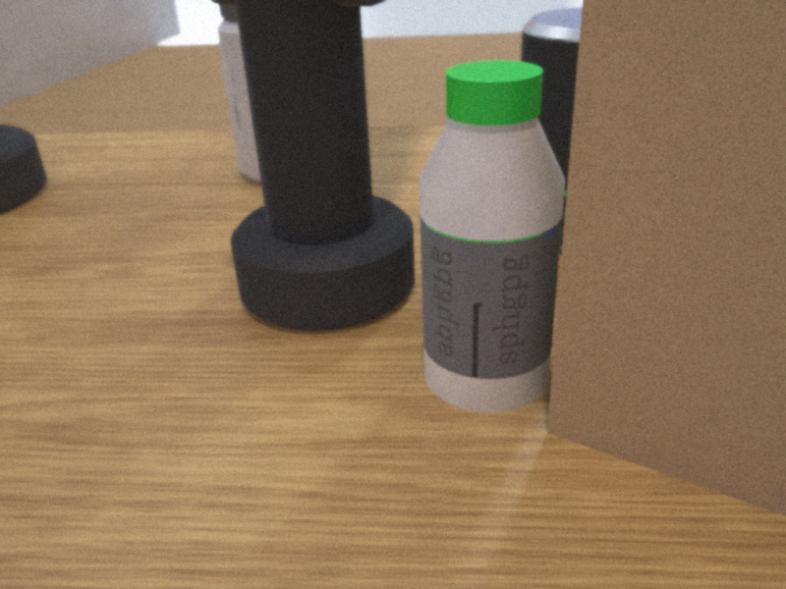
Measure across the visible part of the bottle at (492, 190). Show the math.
Physical size ≈ 12.1 cm
Opposite edges: (492, 61), (492, 411)
Apparent size = 411 - 61 = 350 px
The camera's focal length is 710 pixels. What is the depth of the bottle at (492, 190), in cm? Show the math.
Distance = focal length · physical size / apparent size = 710 · 12.1 / 350 = 24.5 cm
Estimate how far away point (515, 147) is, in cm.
21.7
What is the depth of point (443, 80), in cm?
353.5
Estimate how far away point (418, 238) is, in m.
0.389
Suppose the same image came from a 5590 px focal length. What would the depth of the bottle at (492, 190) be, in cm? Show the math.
Distance = focal length · physical size / apparent size = 5590 · 12.1 / 350 = 193.3 cm
